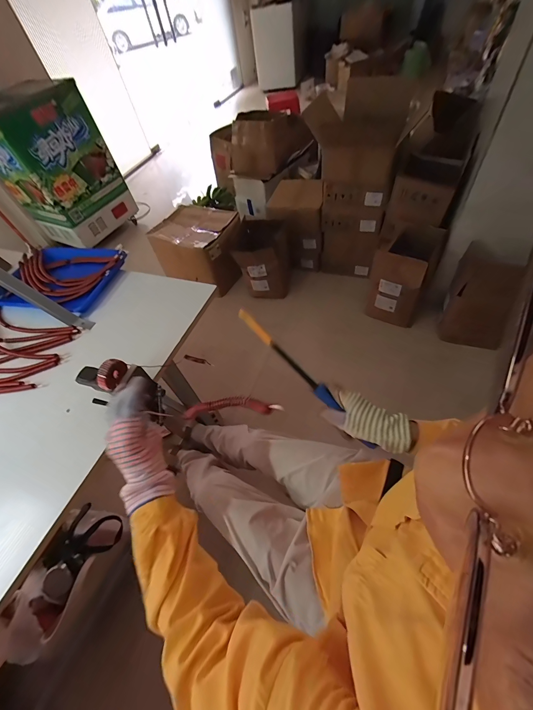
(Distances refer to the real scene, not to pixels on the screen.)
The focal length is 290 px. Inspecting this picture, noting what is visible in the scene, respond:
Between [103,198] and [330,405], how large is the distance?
2.329m

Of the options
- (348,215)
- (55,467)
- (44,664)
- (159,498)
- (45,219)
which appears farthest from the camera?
(45,219)

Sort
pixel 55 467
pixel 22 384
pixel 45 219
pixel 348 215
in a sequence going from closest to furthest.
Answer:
1. pixel 55 467
2. pixel 22 384
3. pixel 348 215
4. pixel 45 219

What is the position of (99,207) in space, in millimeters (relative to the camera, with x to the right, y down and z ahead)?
(-1177, -1045, 2034)

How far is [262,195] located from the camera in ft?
5.969

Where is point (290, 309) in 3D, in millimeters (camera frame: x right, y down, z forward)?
(147, -280, 1780)

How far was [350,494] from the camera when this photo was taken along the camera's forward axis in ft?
1.856

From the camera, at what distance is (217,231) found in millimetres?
1590

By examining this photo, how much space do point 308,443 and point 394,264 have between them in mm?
979

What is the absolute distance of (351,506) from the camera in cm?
47.8

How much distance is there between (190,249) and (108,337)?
1020mm

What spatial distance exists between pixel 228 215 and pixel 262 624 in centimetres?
175.4

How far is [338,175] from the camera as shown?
1.288 m

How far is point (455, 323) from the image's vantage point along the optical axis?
1.362 metres

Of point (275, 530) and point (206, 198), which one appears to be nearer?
point (275, 530)

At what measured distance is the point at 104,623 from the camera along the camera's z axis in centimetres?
85.0

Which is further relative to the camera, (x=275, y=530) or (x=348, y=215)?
(x=348, y=215)

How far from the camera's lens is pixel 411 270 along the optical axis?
1259 millimetres

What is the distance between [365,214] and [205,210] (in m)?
0.911

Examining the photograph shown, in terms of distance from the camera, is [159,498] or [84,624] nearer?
[159,498]

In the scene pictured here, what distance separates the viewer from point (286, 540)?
545mm

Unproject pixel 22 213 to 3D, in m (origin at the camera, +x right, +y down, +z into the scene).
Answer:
(-1.739, -1.010, 2.053)

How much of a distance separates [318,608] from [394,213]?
1438 mm
